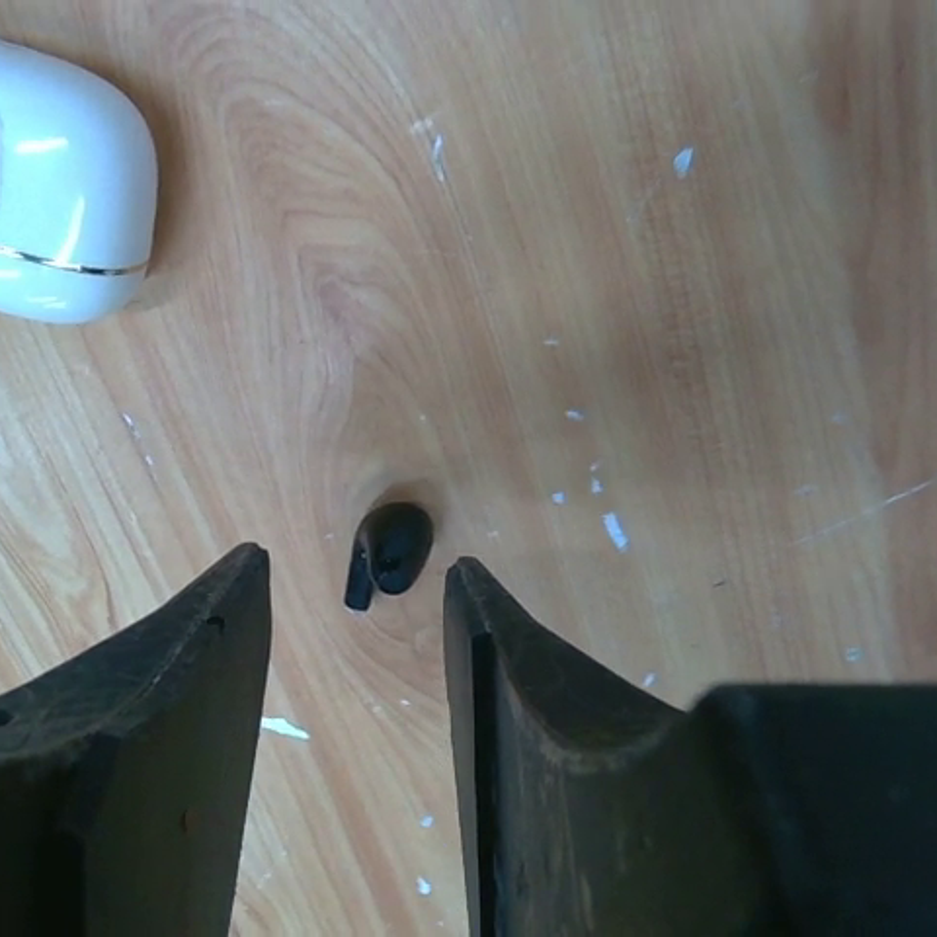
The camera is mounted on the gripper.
Width-wise, the tiny black earbud at pixel 393,535 comes in at 15 mm.
